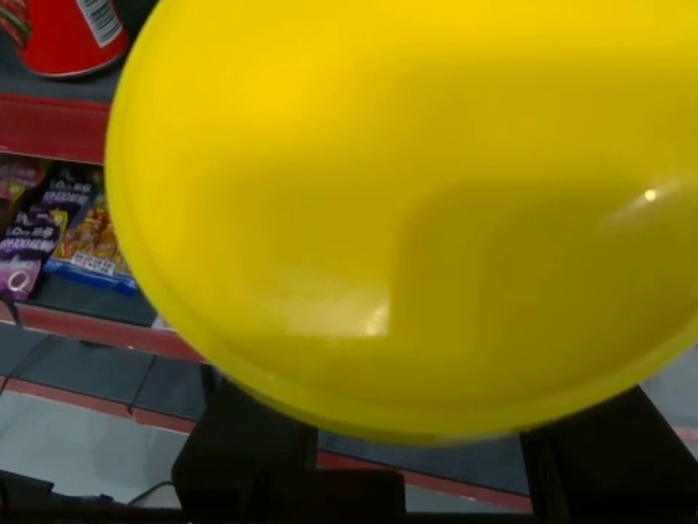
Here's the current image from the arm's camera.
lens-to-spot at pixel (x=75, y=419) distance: 1131 mm
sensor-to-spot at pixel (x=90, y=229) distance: 746 mm
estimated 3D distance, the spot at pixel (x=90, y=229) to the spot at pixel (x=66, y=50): 522 mm
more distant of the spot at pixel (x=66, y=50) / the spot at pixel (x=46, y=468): The spot at pixel (x=46, y=468)
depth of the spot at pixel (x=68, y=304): 719 mm
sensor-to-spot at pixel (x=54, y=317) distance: 726 mm
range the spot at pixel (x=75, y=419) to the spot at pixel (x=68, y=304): 551 mm
